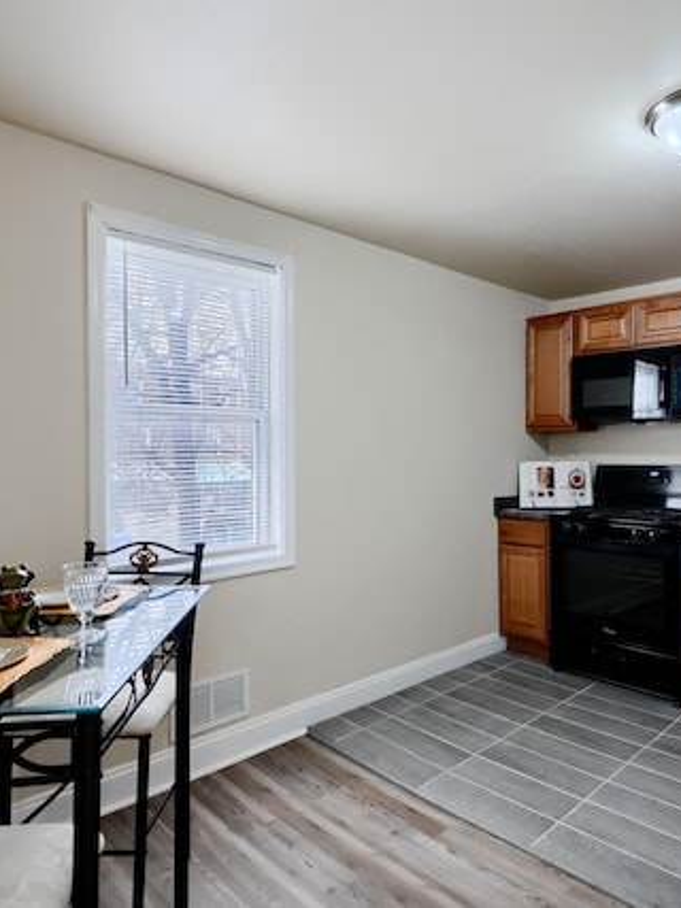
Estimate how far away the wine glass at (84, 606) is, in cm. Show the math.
Opposite edges: (84, 561), (89, 645)
True size ≈ 20.8 cm
Size in the image = sqrt((89 - 84)^2 + (645 - 561)^2) = 84 px
Focal length ≈ 630 px
Depth = focal length * true size / size in the image = 630 * 20.8 / 84 = 156.0 cm
